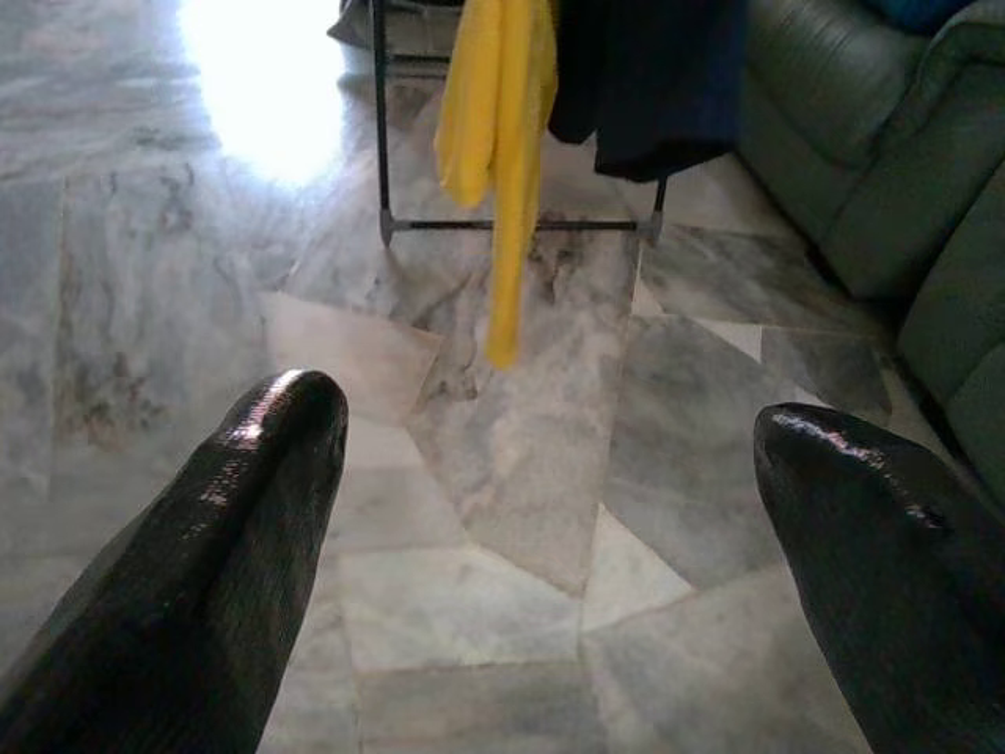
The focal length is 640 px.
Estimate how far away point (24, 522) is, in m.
0.81
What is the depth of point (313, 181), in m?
1.36
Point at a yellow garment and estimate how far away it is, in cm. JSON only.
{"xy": [504, 77], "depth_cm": 56.3}
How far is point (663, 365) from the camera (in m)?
1.12
